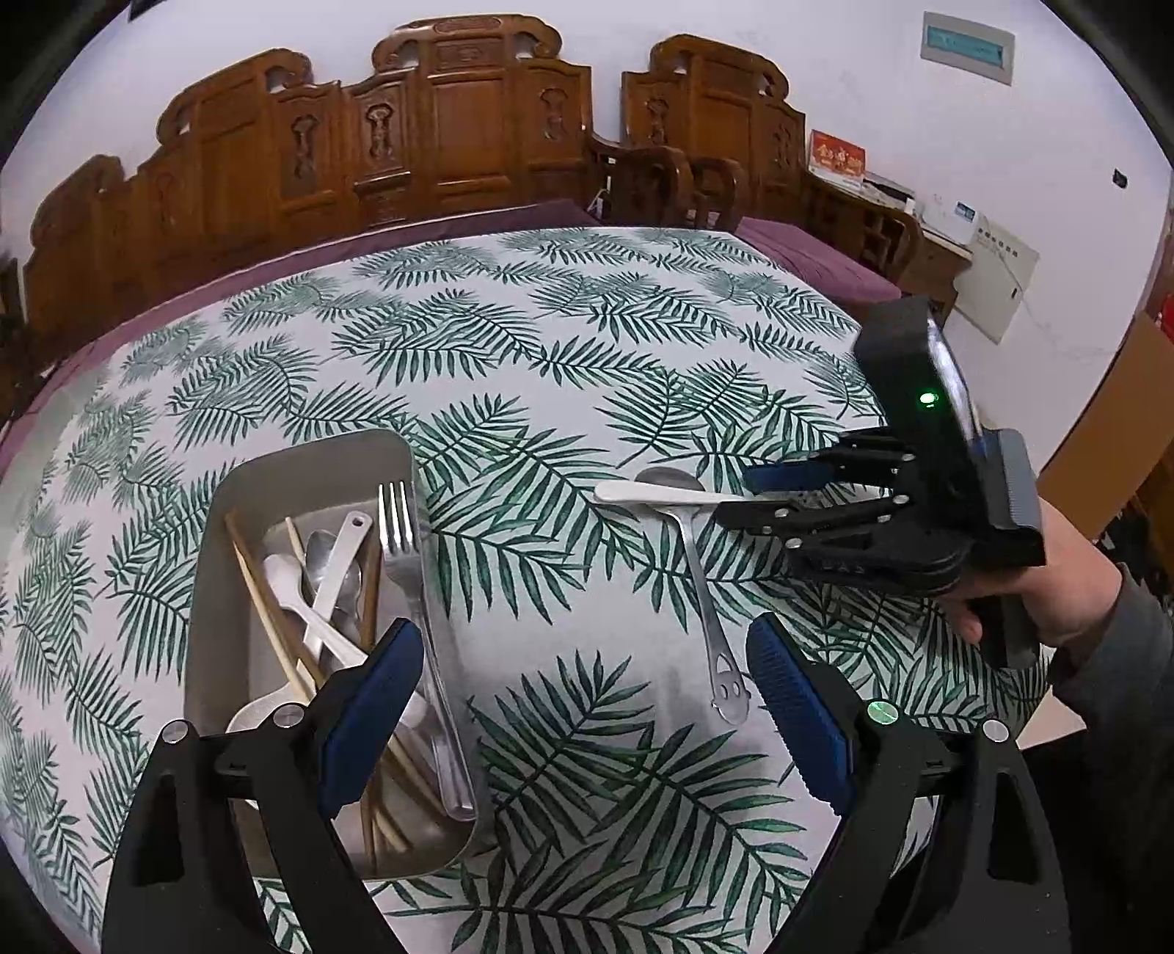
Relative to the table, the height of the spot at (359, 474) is 0.028 meters.
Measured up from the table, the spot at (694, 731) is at 0.000 meters.
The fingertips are 0.086 meters off the table.
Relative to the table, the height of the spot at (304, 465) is 0.041 meters.
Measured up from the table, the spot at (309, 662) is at 0.023 meters.
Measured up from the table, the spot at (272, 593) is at 0.029 meters.
